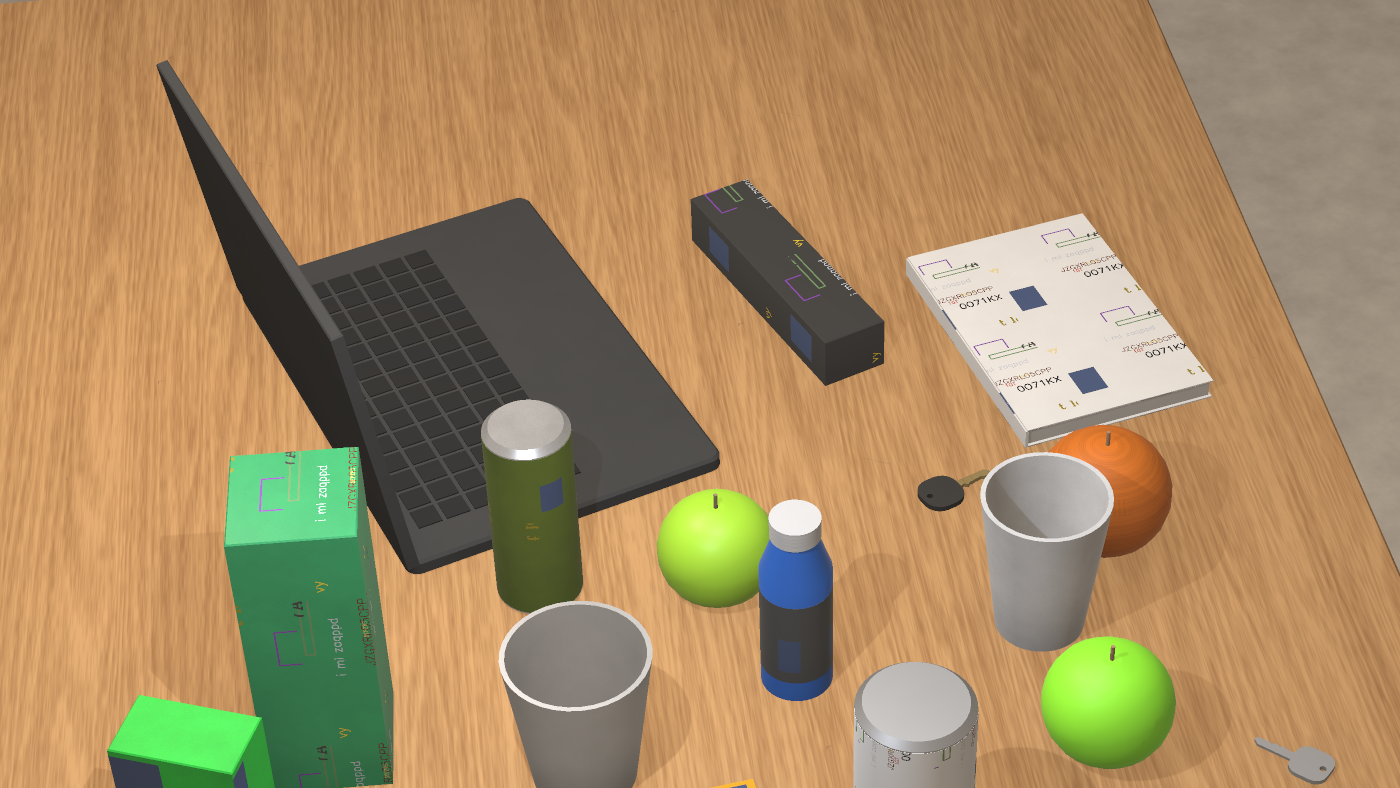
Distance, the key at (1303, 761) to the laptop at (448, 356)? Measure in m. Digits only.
0.63
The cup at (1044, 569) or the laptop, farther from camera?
laptop
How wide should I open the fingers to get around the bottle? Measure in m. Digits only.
0.04
